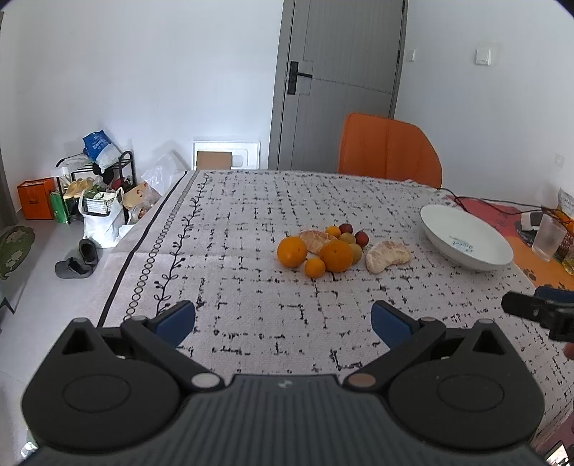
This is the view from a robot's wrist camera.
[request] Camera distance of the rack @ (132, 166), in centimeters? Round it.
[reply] The depth is 166cm.
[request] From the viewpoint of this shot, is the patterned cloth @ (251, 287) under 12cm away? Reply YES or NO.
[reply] NO
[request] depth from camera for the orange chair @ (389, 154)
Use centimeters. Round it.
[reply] It's roughly 92cm from the lens.
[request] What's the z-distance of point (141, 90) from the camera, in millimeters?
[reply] Close to 1405mm.
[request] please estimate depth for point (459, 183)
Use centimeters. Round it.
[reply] Roughly 113cm from the viewpoint.
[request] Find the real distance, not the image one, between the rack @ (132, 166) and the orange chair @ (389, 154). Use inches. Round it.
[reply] ~66in
